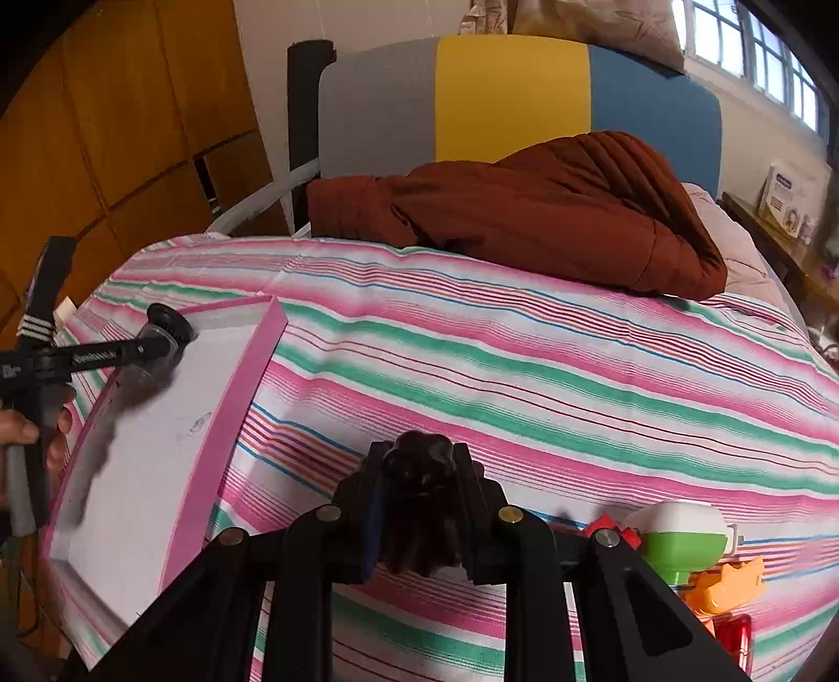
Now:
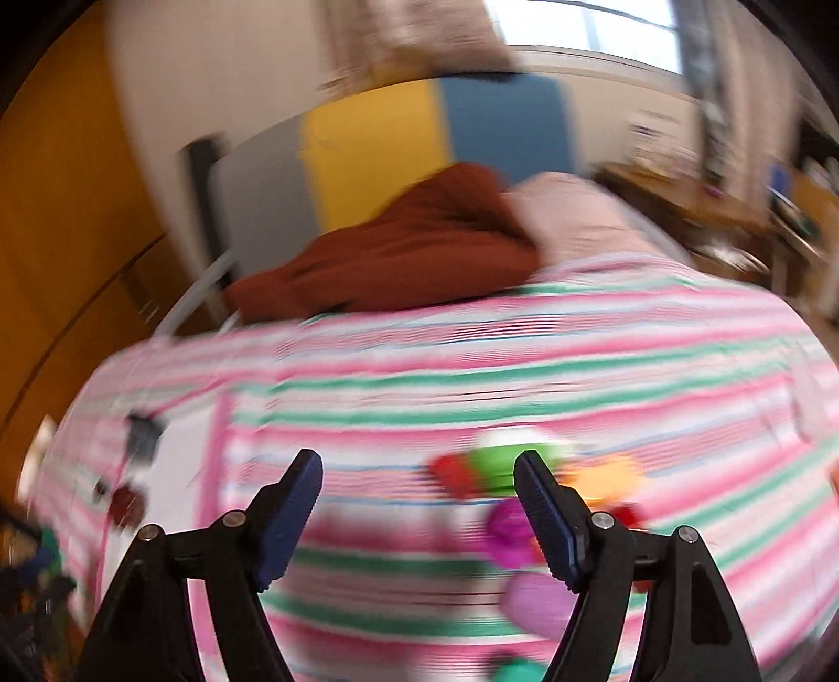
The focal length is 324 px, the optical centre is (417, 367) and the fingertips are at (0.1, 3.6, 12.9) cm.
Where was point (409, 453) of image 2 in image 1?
[537, 486]
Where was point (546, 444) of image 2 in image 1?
[725, 536]
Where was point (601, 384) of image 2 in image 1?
[746, 455]
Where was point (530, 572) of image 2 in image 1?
out of view
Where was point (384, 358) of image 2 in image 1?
[516, 330]
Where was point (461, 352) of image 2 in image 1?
[619, 358]
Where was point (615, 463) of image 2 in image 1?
[754, 564]
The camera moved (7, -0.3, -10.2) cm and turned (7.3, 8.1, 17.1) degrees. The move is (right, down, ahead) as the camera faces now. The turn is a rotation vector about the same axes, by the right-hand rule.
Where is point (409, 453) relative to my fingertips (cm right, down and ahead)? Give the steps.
Match in image 1: (537, 486)
Lens distortion: too large to triangulate
Depth ≈ 26.4 cm
Right of the camera ≈ -0.7 cm
Down from the camera ≈ 7.2 cm
Offset = (right, down, depth) - fingertips = (-0.7, 7.2, 26.4) - (0.1, 3.6, 12.9) = (-0.8, 3.6, 13.5) cm
If I closed now, would that point be between the fingertips? no
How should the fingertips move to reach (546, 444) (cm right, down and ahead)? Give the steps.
Match in image 1: (725, 536)
Lens distortion: too large to triangulate
Depth ≈ 20.1 cm
Right of the camera ≈ 8.6 cm
Down from the camera ≈ 5.2 cm
Offset = (right, down, depth) - fingertips = (8.6, 5.2, 20.1) - (0.1, 3.6, 12.9) = (8.5, 1.6, 7.2) cm
If I closed now, would that point be between the fingertips? no
